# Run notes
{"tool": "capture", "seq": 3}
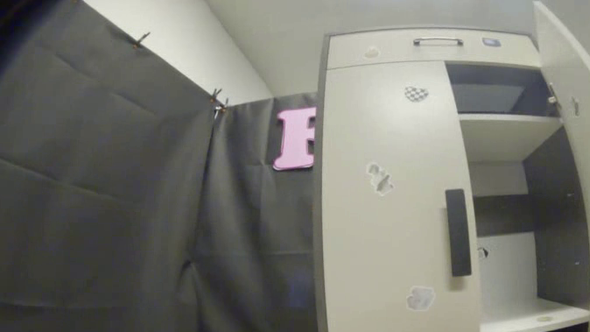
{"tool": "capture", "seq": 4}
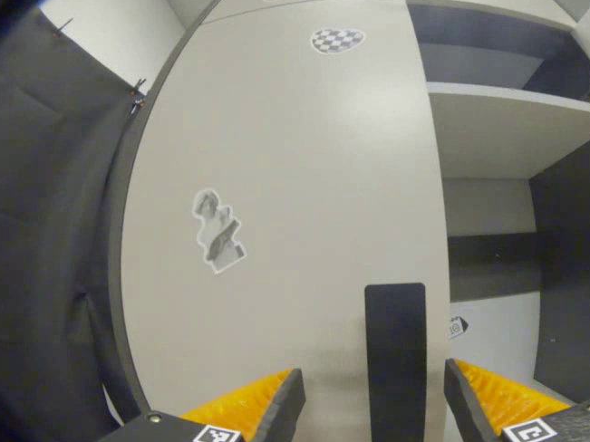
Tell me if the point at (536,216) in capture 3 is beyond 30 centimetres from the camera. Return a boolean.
True

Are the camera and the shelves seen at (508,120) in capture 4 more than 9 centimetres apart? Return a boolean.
True

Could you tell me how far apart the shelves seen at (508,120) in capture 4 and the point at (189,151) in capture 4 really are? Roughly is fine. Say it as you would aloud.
Thirty-one centimetres.

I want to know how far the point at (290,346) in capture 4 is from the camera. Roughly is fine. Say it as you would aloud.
Seventeen centimetres.

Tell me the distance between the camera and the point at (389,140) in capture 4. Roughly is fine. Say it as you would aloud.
Eighteen centimetres.

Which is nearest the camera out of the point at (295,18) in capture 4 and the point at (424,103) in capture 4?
The point at (424,103) in capture 4.

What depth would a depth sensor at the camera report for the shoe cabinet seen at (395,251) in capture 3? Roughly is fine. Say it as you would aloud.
Forty centimetres.

